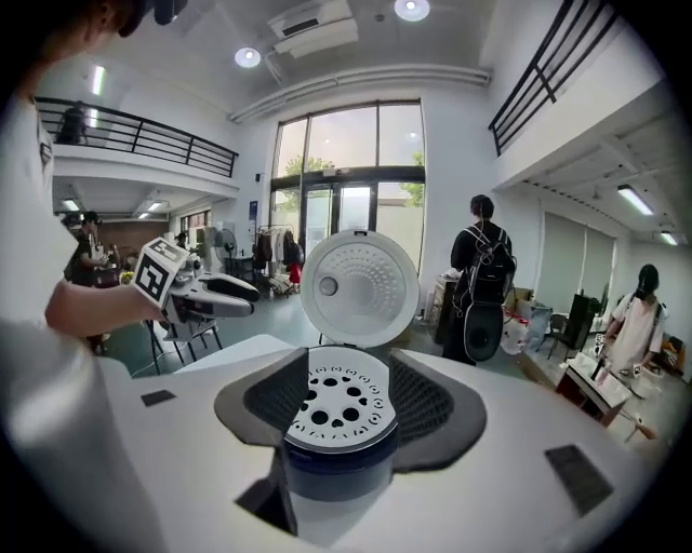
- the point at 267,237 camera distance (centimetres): 343
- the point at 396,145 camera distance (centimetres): 273
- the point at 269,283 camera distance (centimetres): 334
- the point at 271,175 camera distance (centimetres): 359
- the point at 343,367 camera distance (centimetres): 32
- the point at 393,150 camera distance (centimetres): 276
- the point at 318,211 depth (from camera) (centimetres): 340
